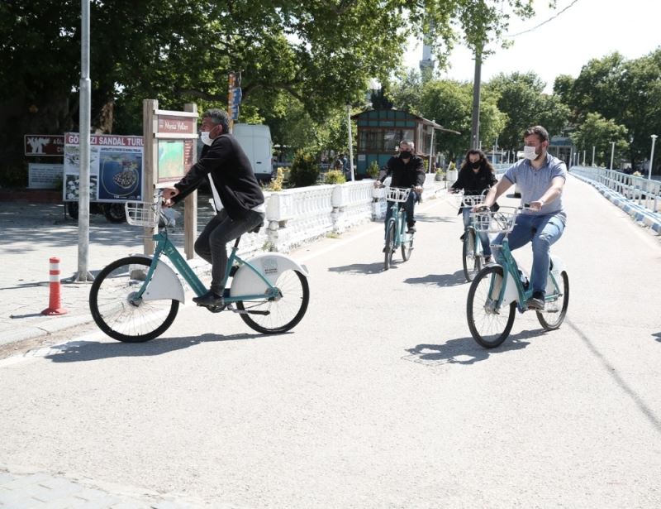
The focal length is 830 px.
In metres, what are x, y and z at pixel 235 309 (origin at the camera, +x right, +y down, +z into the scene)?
(-0.81, 0.47, 7.14)

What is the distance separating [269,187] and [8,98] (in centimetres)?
725

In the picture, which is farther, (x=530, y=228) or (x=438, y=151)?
(x=438, y=151)

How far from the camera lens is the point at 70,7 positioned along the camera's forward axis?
20.8 meters

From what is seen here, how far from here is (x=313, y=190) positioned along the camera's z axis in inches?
605

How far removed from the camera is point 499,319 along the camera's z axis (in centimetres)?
689

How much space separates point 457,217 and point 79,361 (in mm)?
17706

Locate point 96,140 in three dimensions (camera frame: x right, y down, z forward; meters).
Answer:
(-4.36, -2.12, 15.52)

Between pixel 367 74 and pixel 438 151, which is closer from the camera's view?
pixel 367 74

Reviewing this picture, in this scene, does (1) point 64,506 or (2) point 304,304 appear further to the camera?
(2) point 304,304

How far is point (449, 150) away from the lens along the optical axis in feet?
248

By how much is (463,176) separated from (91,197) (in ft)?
24.3

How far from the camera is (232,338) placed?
711 centimetres

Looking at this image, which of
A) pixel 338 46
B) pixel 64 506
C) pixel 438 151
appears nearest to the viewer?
pixel 64 506

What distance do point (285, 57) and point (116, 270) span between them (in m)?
19.6

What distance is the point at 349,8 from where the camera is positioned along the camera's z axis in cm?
2341

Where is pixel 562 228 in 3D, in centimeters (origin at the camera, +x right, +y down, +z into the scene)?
(201, -23, 723)

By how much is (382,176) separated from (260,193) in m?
5.82

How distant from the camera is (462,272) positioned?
1148 centimetres

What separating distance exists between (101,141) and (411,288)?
7.96 meters

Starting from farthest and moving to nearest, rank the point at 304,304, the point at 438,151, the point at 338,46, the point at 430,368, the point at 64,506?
the point at 438,151, the point at 338,46, the point at 304,304, the point at 430,368, the point at 64,506

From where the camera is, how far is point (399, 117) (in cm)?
5394

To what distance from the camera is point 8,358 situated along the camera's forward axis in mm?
6246
